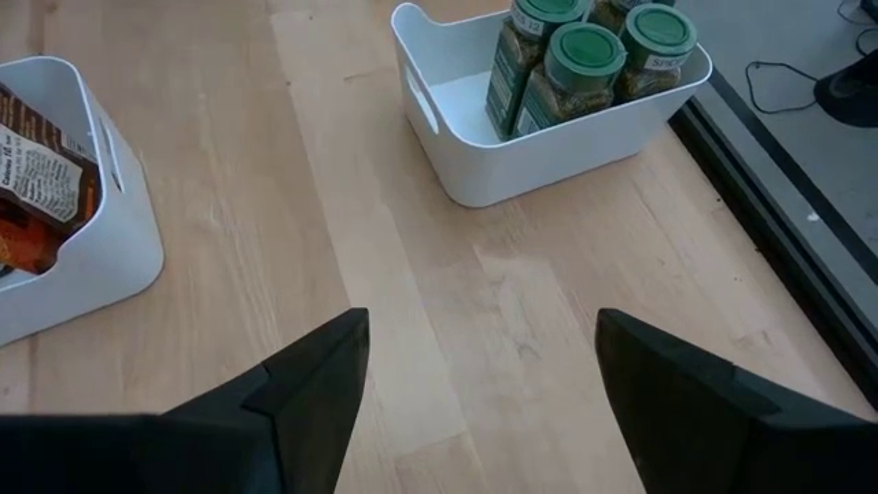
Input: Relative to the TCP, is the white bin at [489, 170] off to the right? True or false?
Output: true
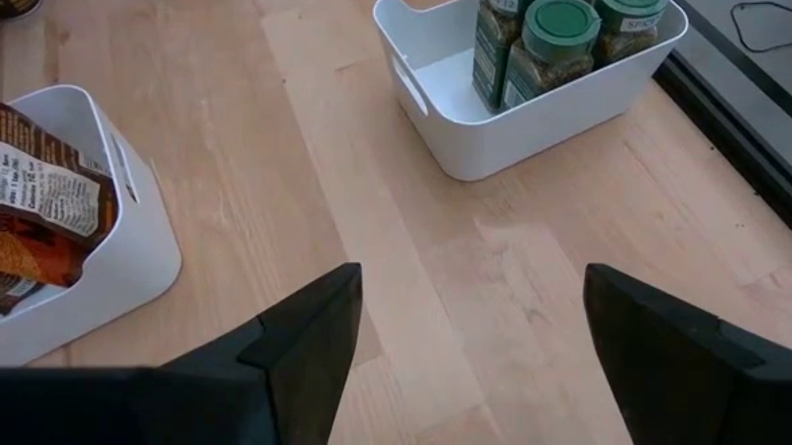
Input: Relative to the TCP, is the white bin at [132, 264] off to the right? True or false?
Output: false
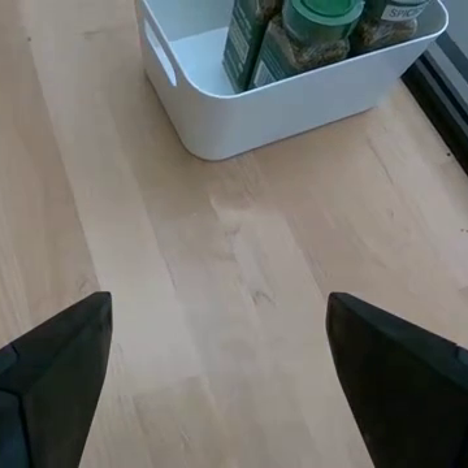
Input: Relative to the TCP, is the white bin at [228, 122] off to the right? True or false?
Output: true
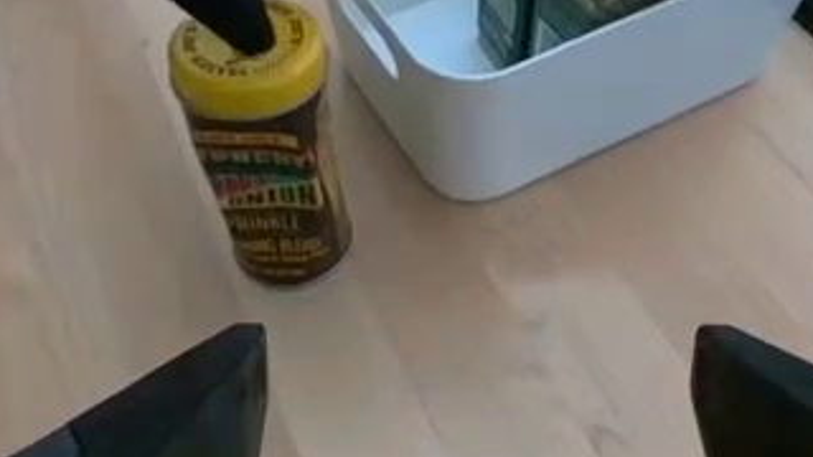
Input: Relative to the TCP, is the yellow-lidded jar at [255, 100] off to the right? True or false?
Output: false
